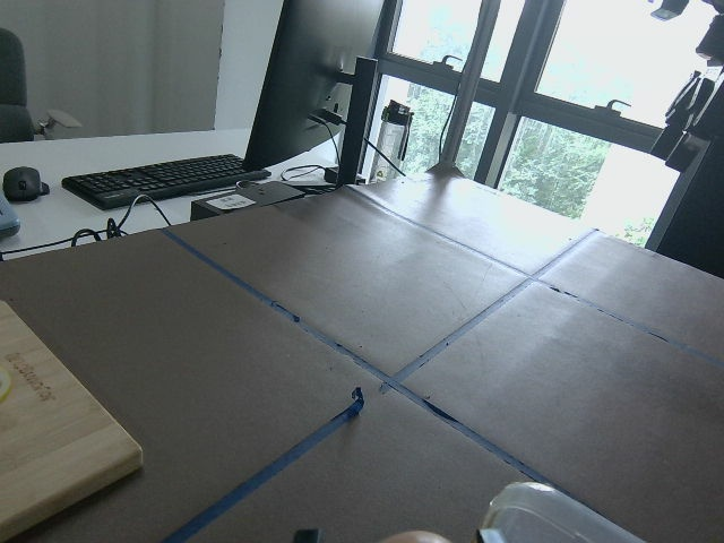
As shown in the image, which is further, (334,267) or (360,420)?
(334,267)

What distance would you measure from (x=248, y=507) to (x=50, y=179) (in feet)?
3.007

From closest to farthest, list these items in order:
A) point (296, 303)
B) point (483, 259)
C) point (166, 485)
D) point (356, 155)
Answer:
point (166, 485) → point (296, 303) → point (483, 259) → point (356, 155)

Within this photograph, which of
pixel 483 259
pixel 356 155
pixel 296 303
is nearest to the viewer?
pixel 296 303

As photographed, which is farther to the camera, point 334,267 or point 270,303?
point 334,267

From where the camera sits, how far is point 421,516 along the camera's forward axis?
0.395 m

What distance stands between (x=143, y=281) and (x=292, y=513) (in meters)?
0.346

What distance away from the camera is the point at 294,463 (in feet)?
1.363

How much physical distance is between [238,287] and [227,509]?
30.8 cm

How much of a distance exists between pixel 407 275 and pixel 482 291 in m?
0.111

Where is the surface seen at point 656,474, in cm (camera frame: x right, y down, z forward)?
(27.5, 18.7, 49.0)

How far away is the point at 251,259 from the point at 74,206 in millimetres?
460

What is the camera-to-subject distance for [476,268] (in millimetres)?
827

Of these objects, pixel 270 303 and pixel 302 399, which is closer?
pixel 302 399

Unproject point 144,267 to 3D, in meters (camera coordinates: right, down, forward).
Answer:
(-0.261, -0.008, 0.629)

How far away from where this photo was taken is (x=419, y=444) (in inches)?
18.19

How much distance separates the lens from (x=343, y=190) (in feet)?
3.376

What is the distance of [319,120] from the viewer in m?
1.087

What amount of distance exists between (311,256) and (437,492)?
0.409 meters

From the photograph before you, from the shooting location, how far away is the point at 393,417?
485 mm

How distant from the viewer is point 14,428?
366 mm

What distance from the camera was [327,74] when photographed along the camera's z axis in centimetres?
102.2

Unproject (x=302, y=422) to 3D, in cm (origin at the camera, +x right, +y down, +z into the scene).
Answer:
(-5.2, 12.9, 45.7)
